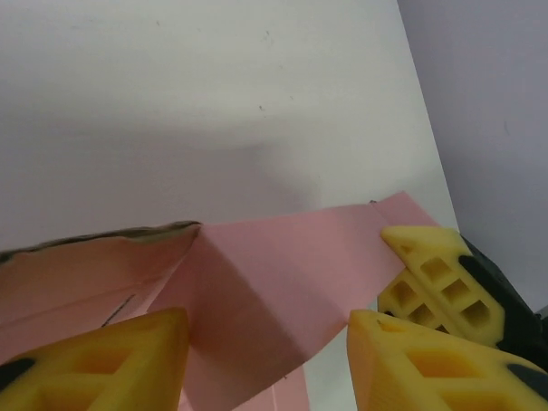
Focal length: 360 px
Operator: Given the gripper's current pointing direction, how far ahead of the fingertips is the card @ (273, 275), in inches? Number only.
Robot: 0.3
